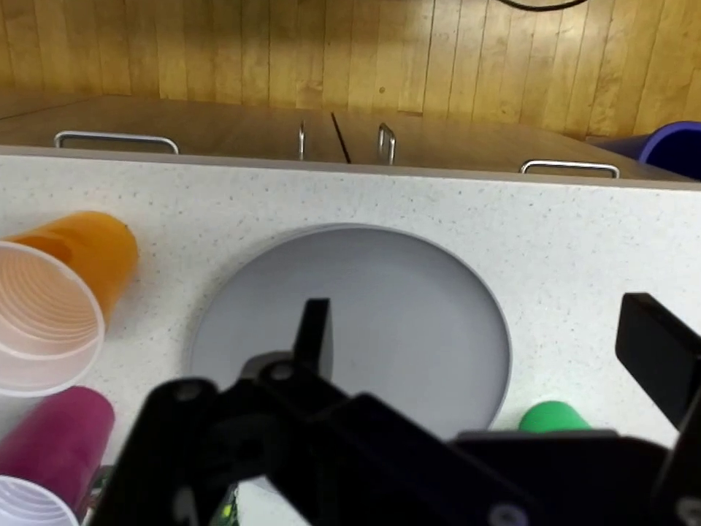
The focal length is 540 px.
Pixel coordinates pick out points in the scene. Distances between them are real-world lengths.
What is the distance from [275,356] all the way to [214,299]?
0.991 ft

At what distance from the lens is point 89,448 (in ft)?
1.29

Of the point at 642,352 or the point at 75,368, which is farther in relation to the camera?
the point at 75,368

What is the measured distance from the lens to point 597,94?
49.98 inches

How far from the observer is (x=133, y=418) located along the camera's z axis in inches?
17.85

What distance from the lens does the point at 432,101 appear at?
1.24 meters

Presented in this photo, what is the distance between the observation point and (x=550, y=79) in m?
1.25

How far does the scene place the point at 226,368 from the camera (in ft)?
1.44

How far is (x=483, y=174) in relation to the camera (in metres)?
0.41

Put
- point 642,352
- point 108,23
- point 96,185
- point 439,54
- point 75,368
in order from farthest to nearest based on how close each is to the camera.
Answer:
1. point 439,54
2. point 108,23
3. point 96,185
4. point 75,368
5. point 642,352

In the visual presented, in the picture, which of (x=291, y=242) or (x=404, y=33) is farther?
(x=404, y=33)

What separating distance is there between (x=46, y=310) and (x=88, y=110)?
1.286ft

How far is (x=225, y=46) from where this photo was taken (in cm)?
113.3

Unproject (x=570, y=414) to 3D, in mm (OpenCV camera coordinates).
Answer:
(195, 134, 467)

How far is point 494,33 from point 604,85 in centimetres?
30.4

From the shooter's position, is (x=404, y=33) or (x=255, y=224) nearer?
(x=255, y=224)

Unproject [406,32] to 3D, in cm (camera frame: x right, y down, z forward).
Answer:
(12.5, -51.2, 118.5)

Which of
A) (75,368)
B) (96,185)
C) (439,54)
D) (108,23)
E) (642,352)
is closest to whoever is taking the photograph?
(642,352)

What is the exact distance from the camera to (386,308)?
433 millimetres

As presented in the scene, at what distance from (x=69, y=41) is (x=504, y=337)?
1083 mm

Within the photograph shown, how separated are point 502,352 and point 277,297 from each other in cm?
19.4

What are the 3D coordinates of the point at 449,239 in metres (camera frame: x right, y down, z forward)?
(0.077, -0.018, 0.415)

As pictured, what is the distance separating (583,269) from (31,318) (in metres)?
0.40
